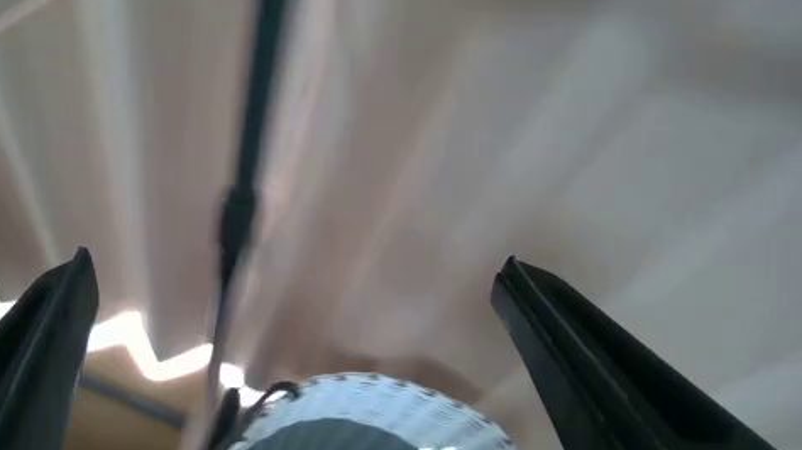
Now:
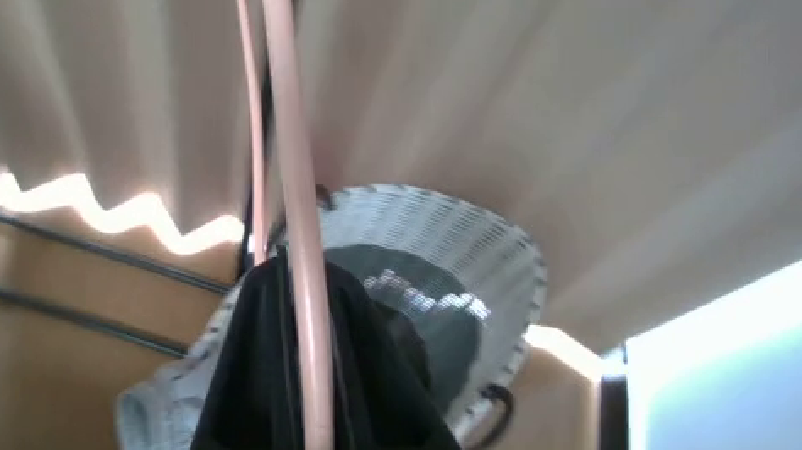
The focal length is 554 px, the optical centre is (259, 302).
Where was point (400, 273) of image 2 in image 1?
[377, 445]
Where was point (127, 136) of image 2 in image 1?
[107, 270]
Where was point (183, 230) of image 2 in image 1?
[160, 356]
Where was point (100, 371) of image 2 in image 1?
out of view
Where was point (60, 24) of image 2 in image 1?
[42, 172]
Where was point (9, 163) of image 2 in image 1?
out of view
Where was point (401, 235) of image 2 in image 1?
[379, 416]
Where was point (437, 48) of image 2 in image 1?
[424, 236]
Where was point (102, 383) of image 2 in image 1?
out of view
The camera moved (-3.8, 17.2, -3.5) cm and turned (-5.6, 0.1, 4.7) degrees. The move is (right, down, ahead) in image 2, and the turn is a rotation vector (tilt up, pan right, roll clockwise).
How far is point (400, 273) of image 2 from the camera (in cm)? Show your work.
Match in image 1: (377, 445)
Lens distortion: small
With the camera's turn undone = (377, 445) rotated by (5.6, -0.1, -4.7) degrees = (383, 379)
Disparity in y = 379 - 273 = 106 px
Pixels from centre = 379 - 302 = 77 px
Depth = (focal length * move down - pixels from centre * move ahead) / disparity = (554 * 17.2 - 77 * (-3.5)) / 106 = (9528.8 - (-269.5)) / 106 = 9798.3 / 106 = 92.4 cm
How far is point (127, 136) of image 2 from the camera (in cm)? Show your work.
Match in image 1: (107, 270)
Lens distortion: small
With the camera's turn undone = (107, 270) rotated by (5.6, -0.1, -4.7) degrees = (100, 228)
Disparity in y = 228 - 136 = 92 px
Pixels from centre = 228 - 302 = -74 px
Depth = (focal length * move down - pixels from centre * move ahead) / disparity = (554 * 17.2 - (-74) * (-3.5)) / 92 = (9528.8 - 259) / 92 = 9269.8 / 92 = 100.8 cm
